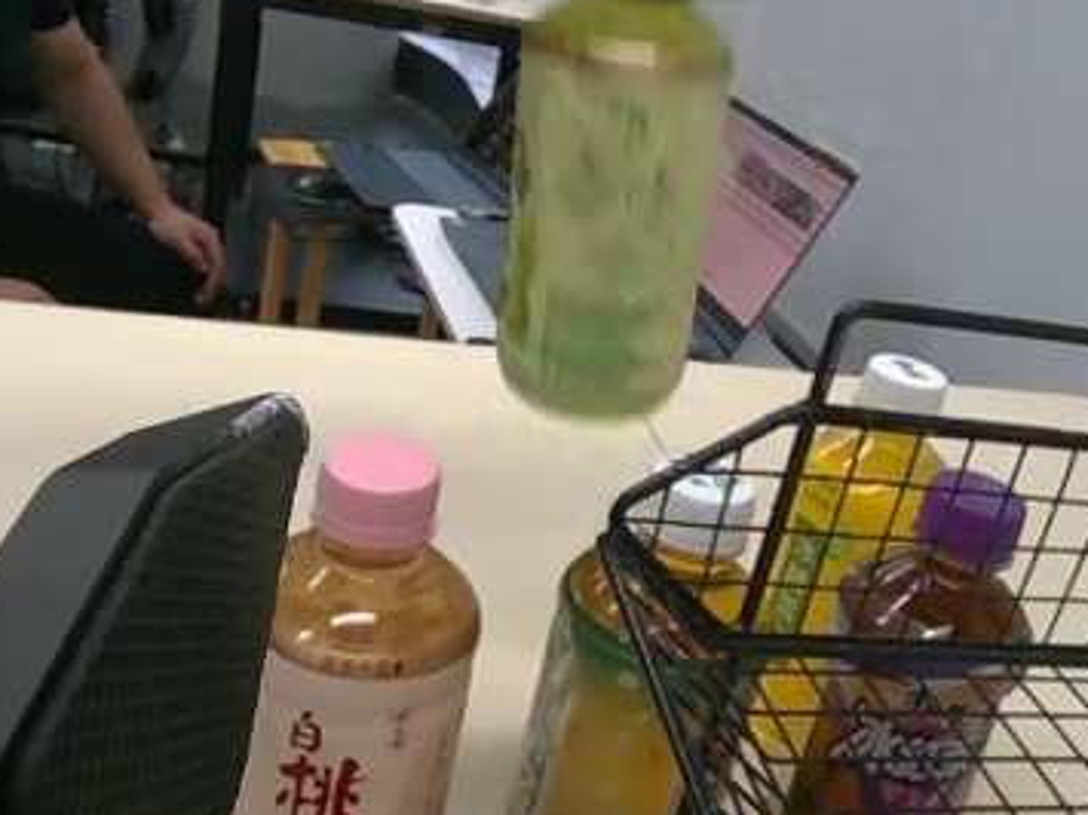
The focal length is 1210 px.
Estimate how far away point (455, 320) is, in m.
1.11
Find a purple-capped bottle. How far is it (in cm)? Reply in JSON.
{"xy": [887, 767], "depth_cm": 34.3}
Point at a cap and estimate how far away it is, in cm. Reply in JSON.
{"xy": [378, 497], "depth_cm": 28.5}
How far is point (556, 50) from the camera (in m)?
0.32
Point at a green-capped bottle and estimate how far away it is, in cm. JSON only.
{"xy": [623, 99], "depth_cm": 31.7}
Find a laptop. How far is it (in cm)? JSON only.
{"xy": [779, 191], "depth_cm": 119.2}
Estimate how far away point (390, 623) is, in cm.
29.2
